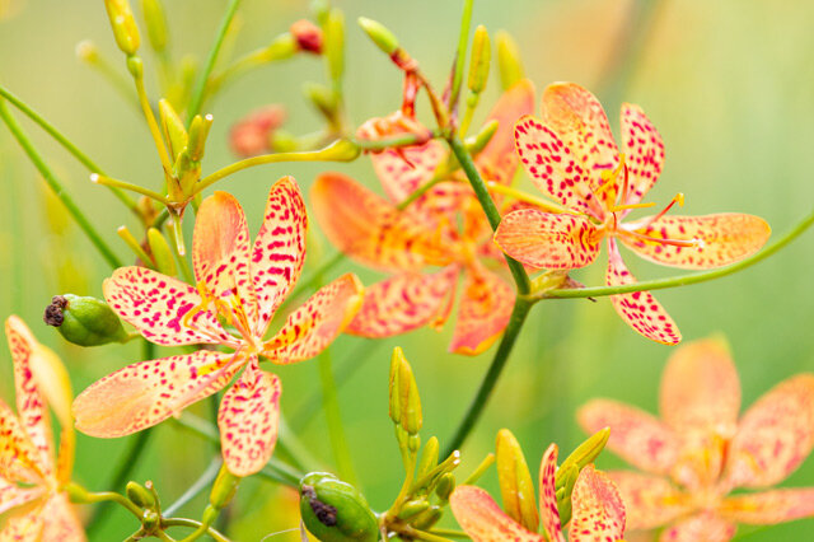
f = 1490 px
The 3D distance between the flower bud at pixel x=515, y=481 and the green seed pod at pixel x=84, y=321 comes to 8 centimeters.
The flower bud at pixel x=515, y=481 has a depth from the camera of 24 centimeters.
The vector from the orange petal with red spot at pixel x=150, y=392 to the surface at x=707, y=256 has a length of 11 centimeters.
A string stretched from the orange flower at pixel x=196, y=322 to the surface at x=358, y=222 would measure 6 centimeters.
